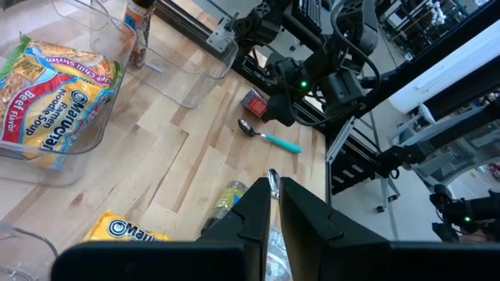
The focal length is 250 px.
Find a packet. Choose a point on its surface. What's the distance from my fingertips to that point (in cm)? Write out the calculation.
Where the fingertips would meet: at (275, 187), depth ≈ 11.0 cm
Packet: at (51, 102), depth ≈ 31.0 cm
Forward = object depth - fingertip depth = 31.0 - 11.0 = 20.0 cm
Right of the fingertips ≈ -25.9 cm
Down from the fingertips ≈ -6.9 cm
Total distance = sqrt(forward^2 + right^2 + down^2) = sqrt(20.0^2 + (-25.9)^2 + (-6.9)^2) = 33.4 cm
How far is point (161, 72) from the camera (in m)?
0.54
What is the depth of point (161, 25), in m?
0.62
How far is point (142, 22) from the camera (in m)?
0.48
